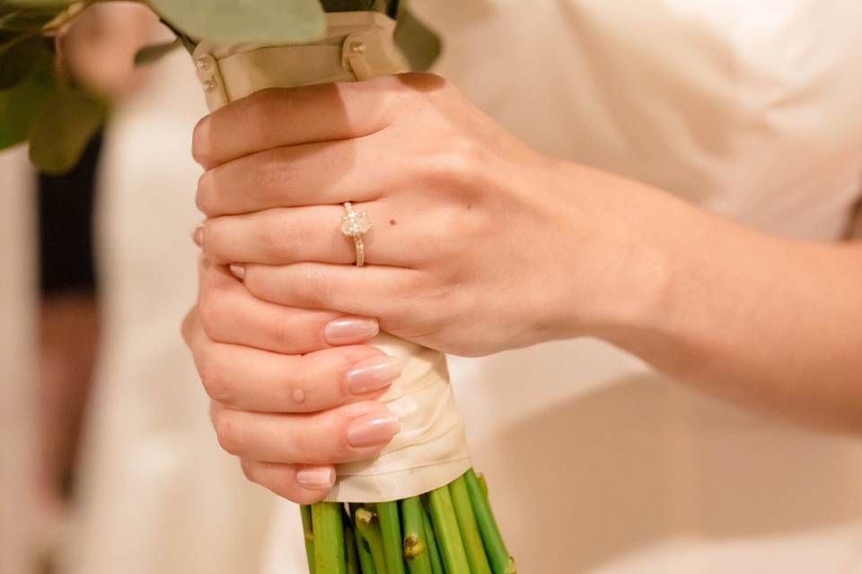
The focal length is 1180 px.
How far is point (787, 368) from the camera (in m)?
0.425
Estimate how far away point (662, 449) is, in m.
0.491
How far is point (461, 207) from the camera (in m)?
0.345
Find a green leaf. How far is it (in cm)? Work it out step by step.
Position in the image: (65, 129)
Opposite edges: (39, 169), (87, 94)
Apparent size = sqrt((87 - 39)^2 + (169 - 94)^2) = 89 px
Physical size: about 3.1 cm
Depth = focal length * physical size / apparent size = 1180 * 3.1 / 89 = 41.1 cm
